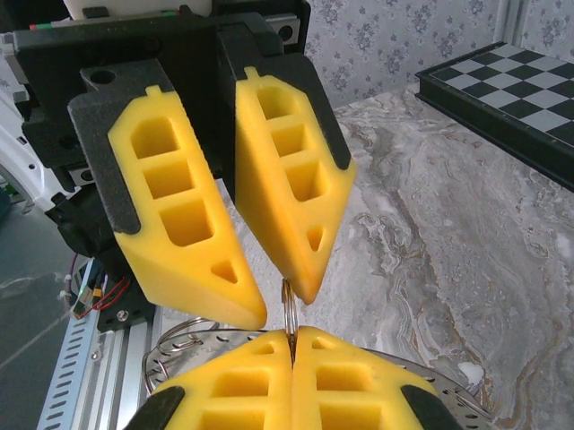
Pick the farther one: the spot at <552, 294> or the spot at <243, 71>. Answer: The spot at <552, 294>.
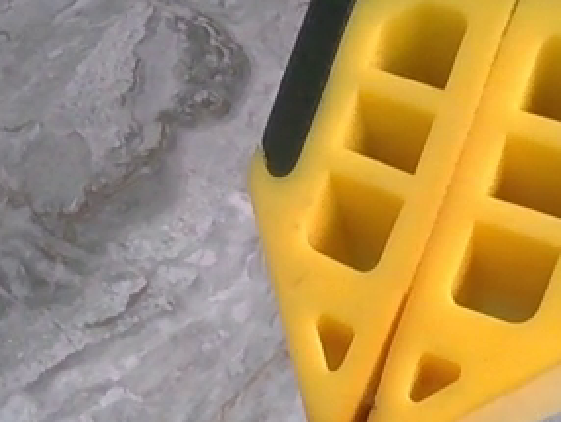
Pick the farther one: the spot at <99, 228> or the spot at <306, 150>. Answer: The spot at <99, 228>.
